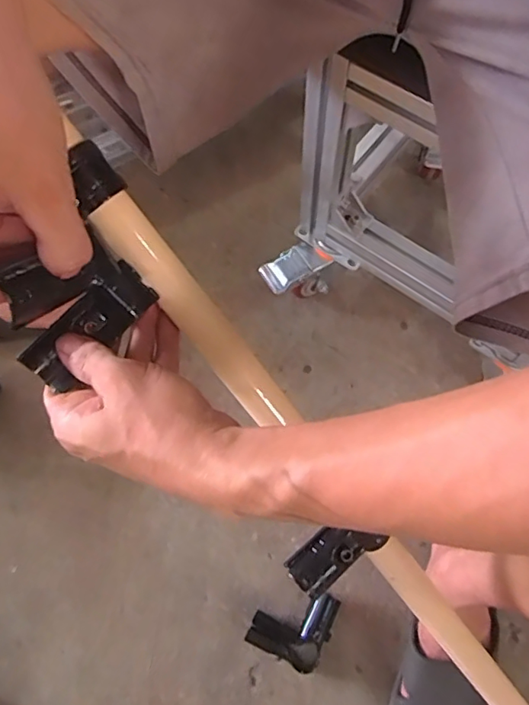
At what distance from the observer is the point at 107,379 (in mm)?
273

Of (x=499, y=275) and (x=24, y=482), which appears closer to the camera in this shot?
(x=499, y=275)

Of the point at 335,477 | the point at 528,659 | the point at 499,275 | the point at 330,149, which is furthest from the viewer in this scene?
the point at 528,659

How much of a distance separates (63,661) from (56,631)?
0.106ft

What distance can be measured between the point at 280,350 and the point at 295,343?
2.2 centimetres

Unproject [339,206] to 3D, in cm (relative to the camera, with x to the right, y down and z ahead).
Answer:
(8.5, -16.5, 60.7)

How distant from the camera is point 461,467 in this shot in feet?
0.573

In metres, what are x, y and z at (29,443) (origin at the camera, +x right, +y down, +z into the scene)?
(-0.303, 0.117, 0.704)

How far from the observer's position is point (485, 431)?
17.2cm

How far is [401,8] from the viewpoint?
30.9cm

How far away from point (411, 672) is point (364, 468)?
47.6cm

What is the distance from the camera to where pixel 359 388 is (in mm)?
711

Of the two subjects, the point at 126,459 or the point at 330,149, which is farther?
the point at 330,149

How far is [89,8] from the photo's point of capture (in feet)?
1.082

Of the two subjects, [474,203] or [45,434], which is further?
[45,434]

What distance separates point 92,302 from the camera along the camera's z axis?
324mm

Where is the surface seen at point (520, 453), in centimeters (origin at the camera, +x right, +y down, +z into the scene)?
(7.7, 3.0, 16.1)

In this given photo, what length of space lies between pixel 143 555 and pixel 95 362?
1.407ft

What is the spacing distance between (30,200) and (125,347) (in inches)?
4.95

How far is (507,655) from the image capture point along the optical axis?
0.580m

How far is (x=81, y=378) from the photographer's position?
0.297m

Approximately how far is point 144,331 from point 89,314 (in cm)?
3.4

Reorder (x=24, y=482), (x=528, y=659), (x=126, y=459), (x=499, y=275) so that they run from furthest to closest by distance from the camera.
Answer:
(x=24, y=482) > (x=528, y=659) > (x=499, y=275) > (x=126, y=459)
